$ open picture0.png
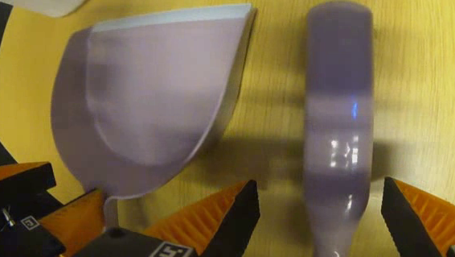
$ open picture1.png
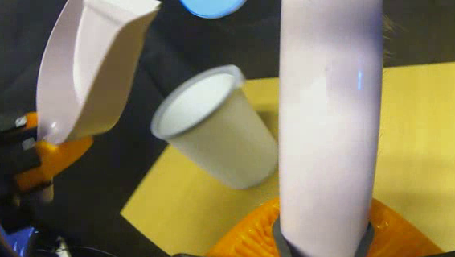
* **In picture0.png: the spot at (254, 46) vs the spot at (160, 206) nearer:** The spot at (254, 46).
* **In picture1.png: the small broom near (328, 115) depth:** 7.7 cm.
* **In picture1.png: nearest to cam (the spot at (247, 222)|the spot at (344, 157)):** The spot at (344, 157).
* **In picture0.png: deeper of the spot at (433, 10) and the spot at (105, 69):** The spot at (105, 69).
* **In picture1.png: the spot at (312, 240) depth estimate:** 9.0 cm.
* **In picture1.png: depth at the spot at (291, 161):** 8.9 cm.
